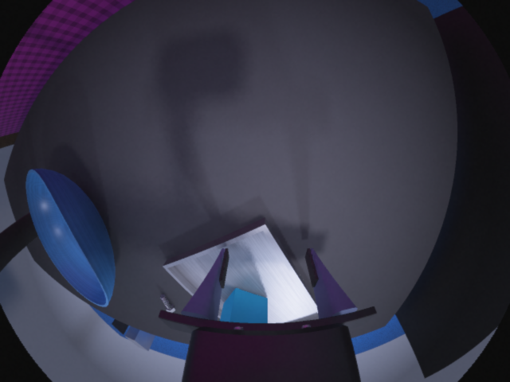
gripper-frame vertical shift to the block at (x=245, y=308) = down: 5.6 cm
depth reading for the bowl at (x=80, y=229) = 8.7 cm
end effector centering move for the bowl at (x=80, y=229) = left: 15.0 cm; up: 3.8 cm
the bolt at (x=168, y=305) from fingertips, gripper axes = left: 12.5 cm; down: 11.0 cm; back: 1.1 cm
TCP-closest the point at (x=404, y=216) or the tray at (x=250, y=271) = the tray at (x=250, y=271)
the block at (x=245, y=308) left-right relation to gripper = left
